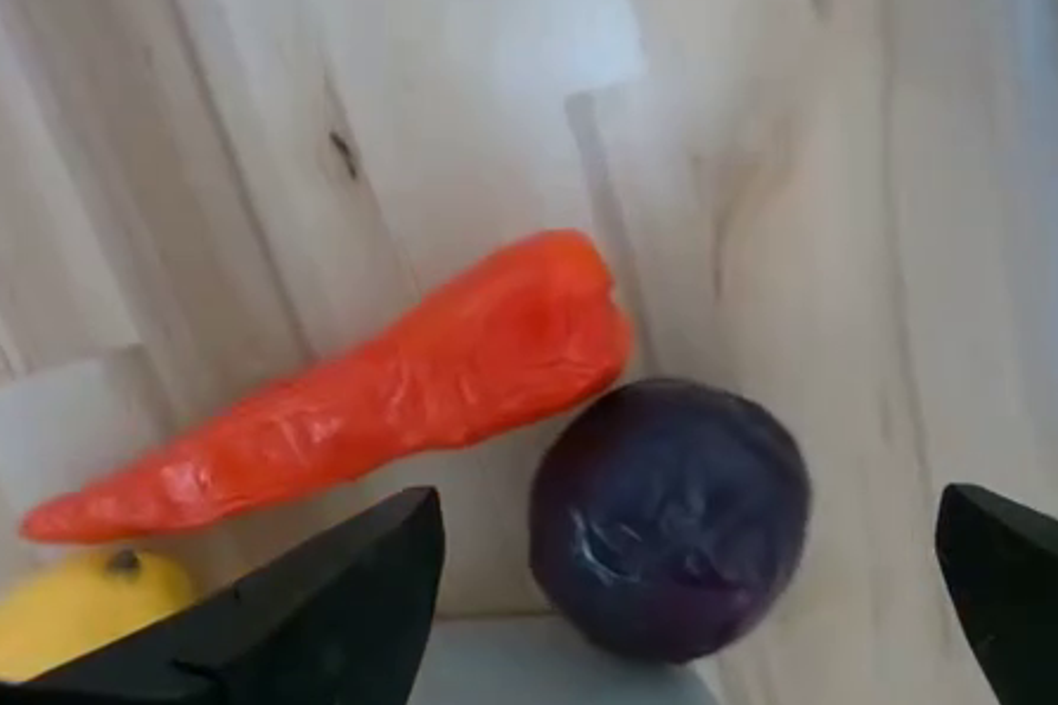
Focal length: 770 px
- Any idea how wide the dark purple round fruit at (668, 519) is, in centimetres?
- 5.8 centimetres
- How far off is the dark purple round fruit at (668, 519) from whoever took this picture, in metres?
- 0.151 metres
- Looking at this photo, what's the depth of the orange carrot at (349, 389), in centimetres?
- 15.8 centimetres
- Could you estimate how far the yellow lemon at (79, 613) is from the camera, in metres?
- 0.157 metres
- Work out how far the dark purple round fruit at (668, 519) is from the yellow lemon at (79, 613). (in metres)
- 0.124 metres
